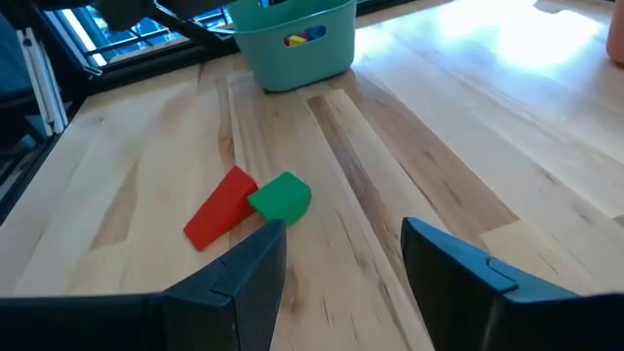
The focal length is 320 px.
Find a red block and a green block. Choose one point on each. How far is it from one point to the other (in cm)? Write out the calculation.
Red block: pixel (226, 209), depth ~ 23.5 cm
Green block: pixel (280, 200), depth ~ 22.5 cm
Offset in the image plane ~ 4.2 cm
Depth offset = 23.5 - 22.5 = 1.0 cm
Distance = sqrt(offset in the image plane**2 + depth offset**2) = sqrt(4.2**2 + 1.0**2) = 4.3 cm
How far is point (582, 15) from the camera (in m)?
0.391
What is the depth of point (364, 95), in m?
0.348
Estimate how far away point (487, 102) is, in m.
0.296
